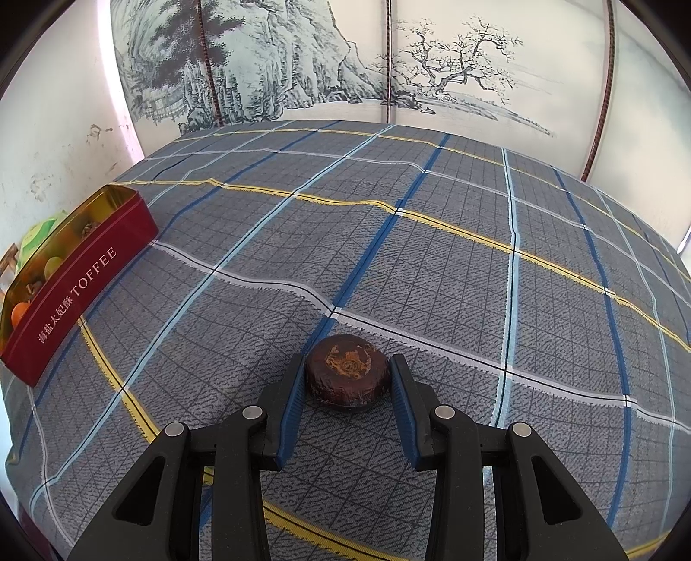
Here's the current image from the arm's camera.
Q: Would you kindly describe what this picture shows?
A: A round, dark brown object sits at the gripper above a grey checked cloth, with a red box of small items to the left and a landscape painting of rocks and trees behind.
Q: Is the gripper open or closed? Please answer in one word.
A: Closed
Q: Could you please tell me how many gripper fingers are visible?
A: Two fingers
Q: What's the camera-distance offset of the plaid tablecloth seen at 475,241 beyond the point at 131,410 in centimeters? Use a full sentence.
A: How much farther the plaid tablecloth seen at 475,241 is than the point at 131,410 from the camera: 8.3 centimeters.
